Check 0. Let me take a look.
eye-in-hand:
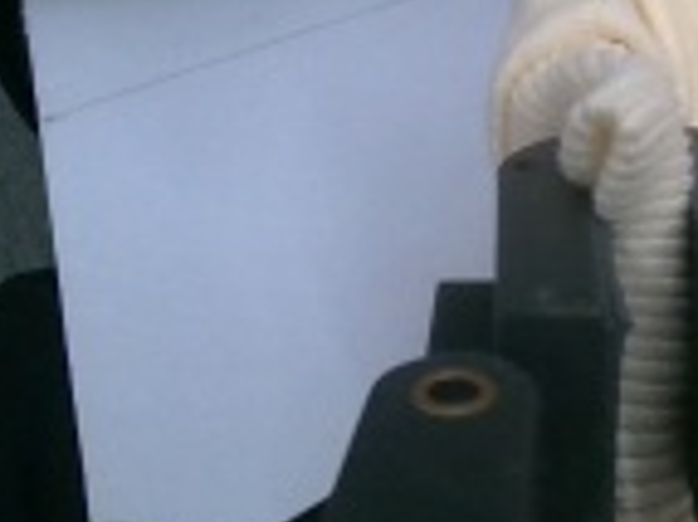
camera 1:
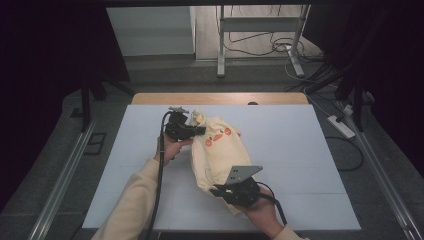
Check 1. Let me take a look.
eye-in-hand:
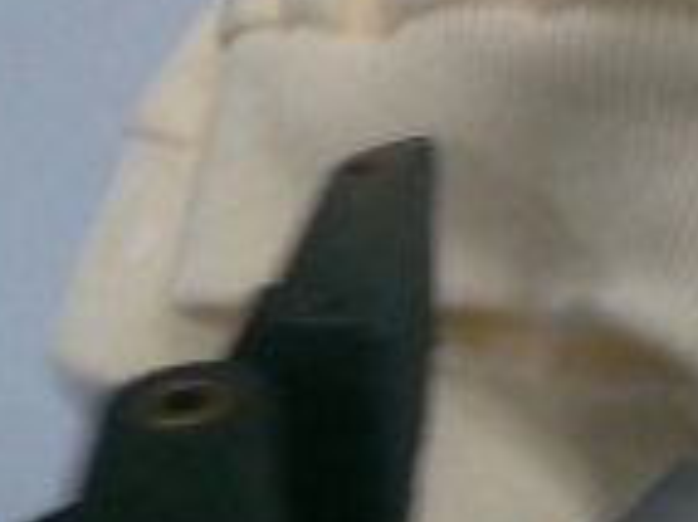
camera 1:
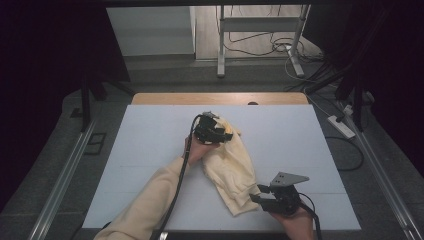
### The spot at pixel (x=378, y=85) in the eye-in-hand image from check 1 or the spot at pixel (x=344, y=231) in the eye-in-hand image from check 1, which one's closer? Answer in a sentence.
The spot at pixel (x=344, y=231) in the eye-in-hand image from check 1 is the nearer one.

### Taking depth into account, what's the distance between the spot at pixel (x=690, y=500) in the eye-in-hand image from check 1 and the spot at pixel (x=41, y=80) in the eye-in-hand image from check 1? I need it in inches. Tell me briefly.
roughly 5.6 inches

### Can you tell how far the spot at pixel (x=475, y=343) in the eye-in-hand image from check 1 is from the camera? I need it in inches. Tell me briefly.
5.1 inches, roughly.

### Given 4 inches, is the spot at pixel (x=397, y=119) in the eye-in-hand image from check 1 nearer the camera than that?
No

